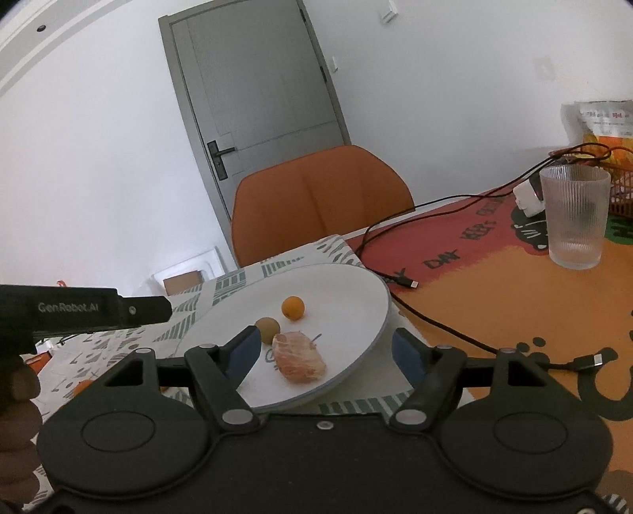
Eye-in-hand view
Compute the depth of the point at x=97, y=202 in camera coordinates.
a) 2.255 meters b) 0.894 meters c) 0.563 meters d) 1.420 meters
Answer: d) 1.420 meters
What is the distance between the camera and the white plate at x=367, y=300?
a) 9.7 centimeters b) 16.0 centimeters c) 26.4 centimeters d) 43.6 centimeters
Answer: c) 26.4 centimeters
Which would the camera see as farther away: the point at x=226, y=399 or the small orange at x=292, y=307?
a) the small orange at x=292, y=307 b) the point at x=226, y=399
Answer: a) the small orange at x=292, y=307
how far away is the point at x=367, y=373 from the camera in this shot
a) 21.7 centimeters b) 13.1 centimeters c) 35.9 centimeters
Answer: a) 21.7 centimeters
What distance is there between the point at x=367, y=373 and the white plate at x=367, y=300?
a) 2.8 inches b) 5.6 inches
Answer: a) 2.8 inches
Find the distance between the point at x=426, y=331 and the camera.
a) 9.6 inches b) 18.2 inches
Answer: a) 9.6 inches
